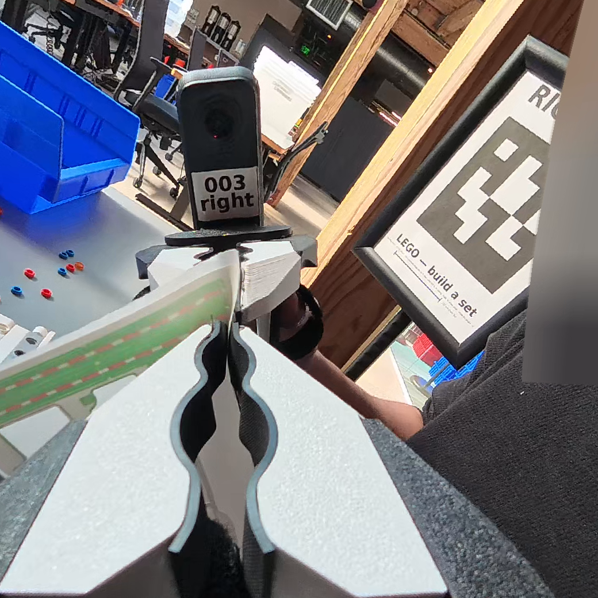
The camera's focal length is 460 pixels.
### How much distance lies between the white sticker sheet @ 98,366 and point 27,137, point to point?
Close to 37.5 cm.

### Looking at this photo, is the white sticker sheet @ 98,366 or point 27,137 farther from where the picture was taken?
Point 27,137 is the more distant one.

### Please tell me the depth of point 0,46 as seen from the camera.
The camera is 57.6 cm from point 0,46.

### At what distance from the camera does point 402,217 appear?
71.3 cm or so.

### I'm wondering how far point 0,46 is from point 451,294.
About 64.0 cm, straight-line.

